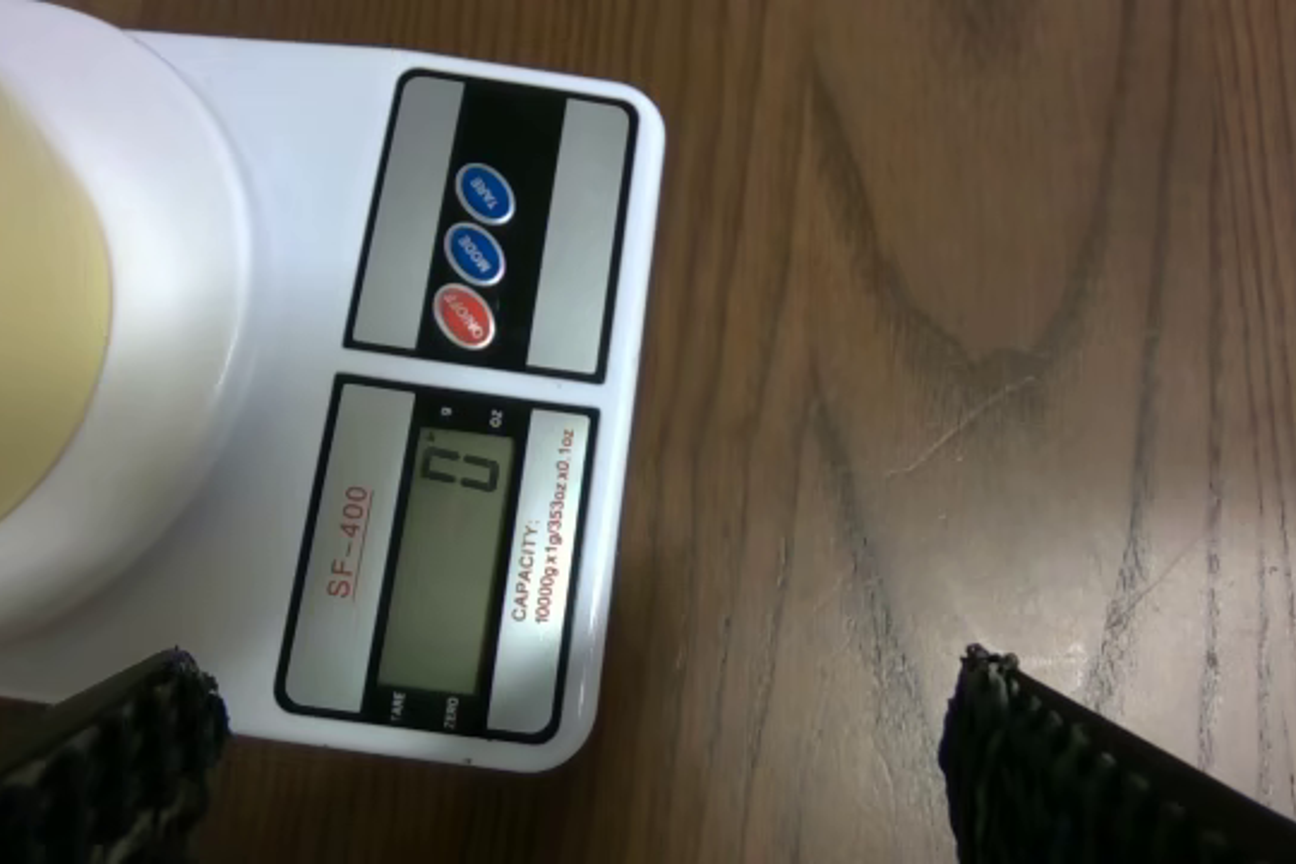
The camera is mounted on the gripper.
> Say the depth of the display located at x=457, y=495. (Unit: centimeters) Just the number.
16.1
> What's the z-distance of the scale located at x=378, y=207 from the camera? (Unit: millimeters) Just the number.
172
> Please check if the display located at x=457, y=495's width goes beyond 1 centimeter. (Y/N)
Y
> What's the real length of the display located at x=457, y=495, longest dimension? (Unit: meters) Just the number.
0.052
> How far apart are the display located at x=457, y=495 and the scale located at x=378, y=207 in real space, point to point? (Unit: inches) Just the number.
2.6
